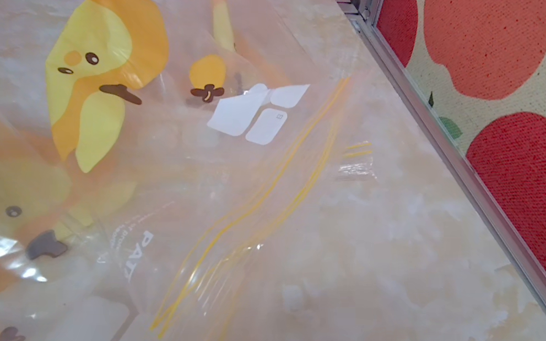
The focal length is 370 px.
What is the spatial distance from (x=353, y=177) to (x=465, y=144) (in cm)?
19.0

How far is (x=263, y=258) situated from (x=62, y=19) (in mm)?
311

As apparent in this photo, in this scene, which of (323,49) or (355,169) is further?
(323,49)

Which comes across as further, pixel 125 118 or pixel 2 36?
pixel 2 36

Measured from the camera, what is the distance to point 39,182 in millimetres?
246

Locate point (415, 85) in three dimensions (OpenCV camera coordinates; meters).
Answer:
(0.188, -0.104, 0.475)

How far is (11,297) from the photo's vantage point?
7.99 inches

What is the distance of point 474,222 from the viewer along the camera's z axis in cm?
27.3

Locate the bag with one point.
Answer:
[173, 164]

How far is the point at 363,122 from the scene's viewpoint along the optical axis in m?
0.335

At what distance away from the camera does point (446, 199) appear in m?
0.284

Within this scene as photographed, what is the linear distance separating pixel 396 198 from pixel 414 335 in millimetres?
100

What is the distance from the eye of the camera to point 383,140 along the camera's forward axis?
322 mm

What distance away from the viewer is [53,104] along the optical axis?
0.731 feet

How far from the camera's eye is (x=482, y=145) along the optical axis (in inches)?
14.67

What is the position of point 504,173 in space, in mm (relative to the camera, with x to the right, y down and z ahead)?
(231, 3, 347)

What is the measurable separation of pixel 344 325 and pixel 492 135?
26.1 centimetres

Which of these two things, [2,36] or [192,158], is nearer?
[192,158]
